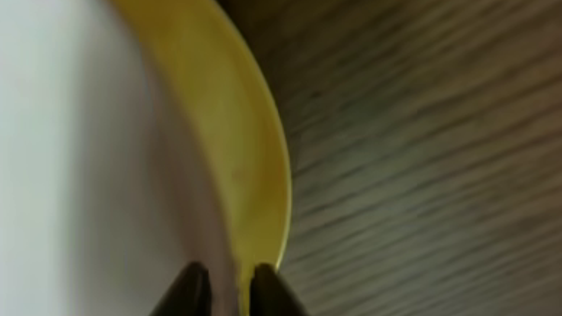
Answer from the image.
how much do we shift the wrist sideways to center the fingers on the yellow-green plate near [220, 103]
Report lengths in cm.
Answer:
0.2 cm to the left.
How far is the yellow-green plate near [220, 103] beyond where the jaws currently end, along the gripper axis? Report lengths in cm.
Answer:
Approximately 6.2 cm.
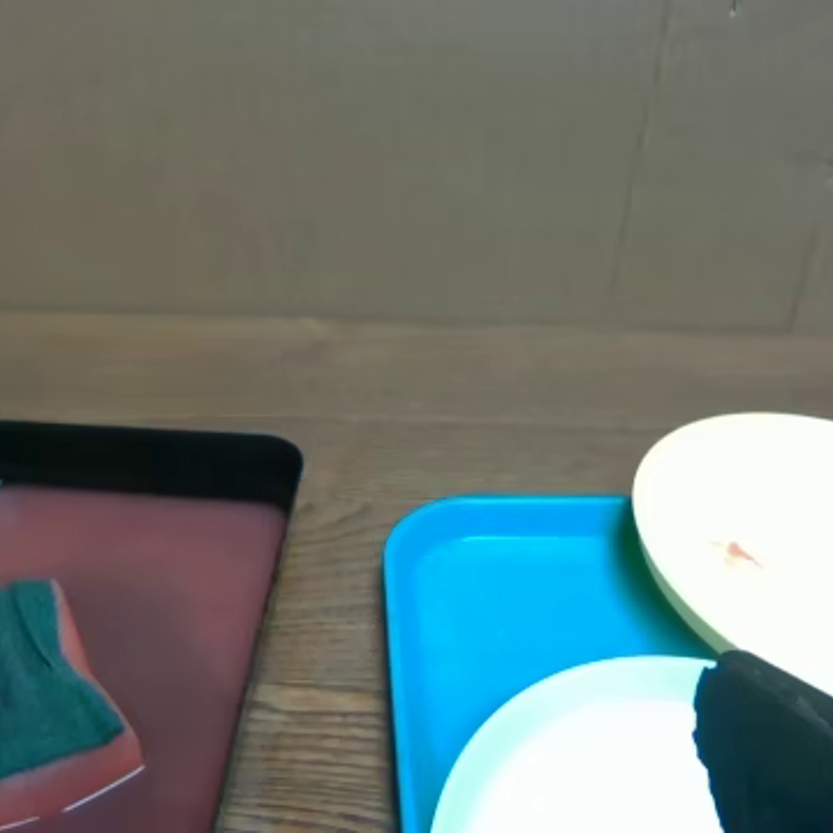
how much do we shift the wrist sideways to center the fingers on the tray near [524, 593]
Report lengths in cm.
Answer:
8.4 cm to the right.
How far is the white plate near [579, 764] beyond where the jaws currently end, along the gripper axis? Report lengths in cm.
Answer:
Approximately 10.9 cm.
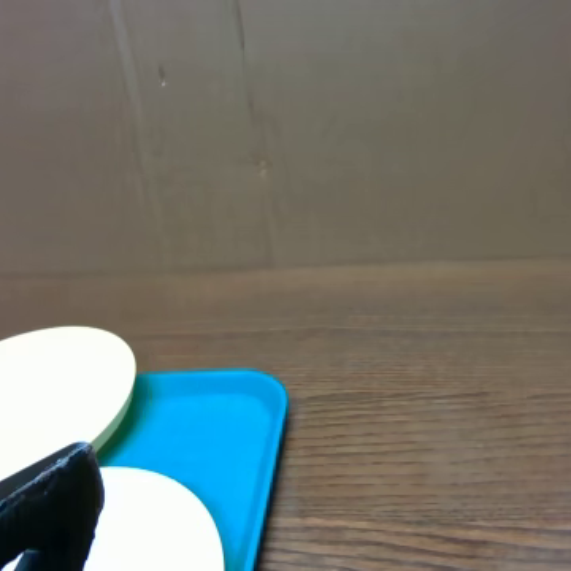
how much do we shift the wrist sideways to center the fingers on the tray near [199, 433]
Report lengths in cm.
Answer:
10.8 cm to the left.
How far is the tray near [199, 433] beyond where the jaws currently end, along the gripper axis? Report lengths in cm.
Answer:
Approximately 22.3 cm.
